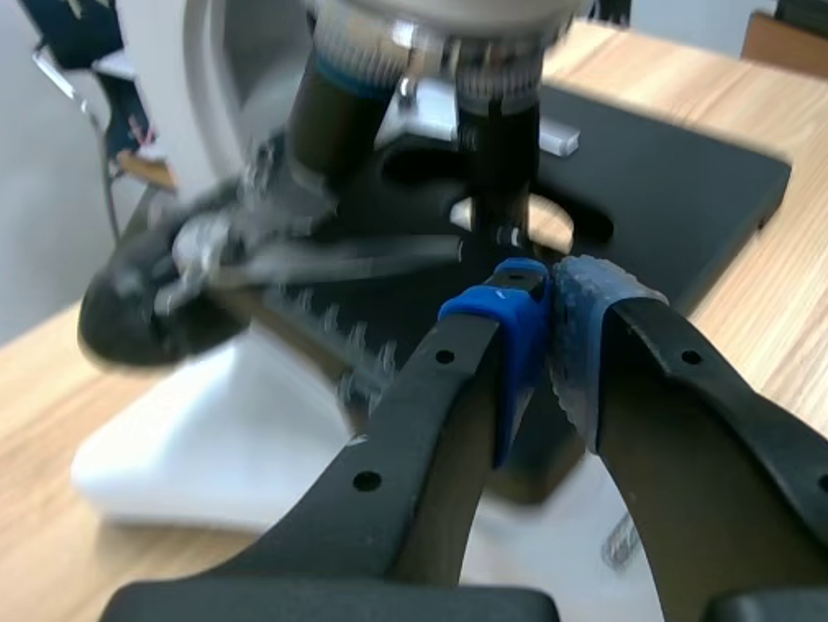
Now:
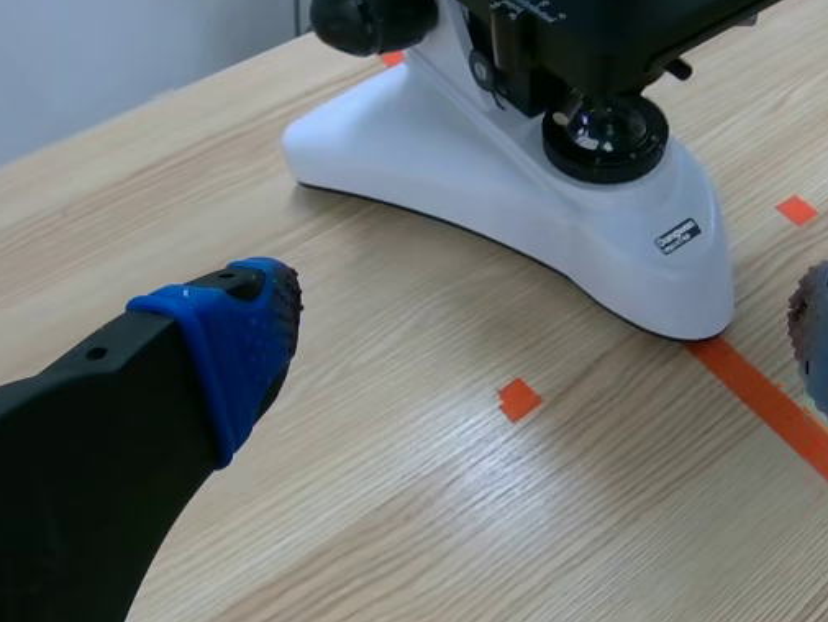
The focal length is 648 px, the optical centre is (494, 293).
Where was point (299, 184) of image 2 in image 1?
[107, 512]
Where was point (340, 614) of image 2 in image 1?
out of view
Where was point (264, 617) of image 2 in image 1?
out of view
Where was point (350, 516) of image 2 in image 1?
out of view
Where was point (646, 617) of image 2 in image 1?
out of view
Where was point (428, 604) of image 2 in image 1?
out of view
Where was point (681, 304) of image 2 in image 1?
out of view
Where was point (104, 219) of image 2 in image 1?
out of view
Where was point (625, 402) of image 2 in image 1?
out of view
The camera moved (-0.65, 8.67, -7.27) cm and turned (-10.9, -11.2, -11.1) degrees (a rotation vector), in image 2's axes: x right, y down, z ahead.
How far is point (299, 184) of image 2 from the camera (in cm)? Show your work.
Match in image 1: (107, 512)
Lens distortion: small
Corrected for the turn = (107, 512) rotated by (10.9, 11.2, 11.1) degrees = (253, 312)
Disparity in y = 312 − 184 = 128 px
Pixels from centre = 312 − 293 = 19 px
Depth = (focal length × move down − pixels from centre × move ahead) / disparity = (648 × 8.67 − 19 × (-7.27)) / 128 = (5618.16 − (-138.13)) / 128 = 5756.29 / 128 = 45.0 cm
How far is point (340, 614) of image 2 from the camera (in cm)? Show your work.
Match in image 1: out of view, so can't triangulate
Depth by eye ≈ 28.0 cm
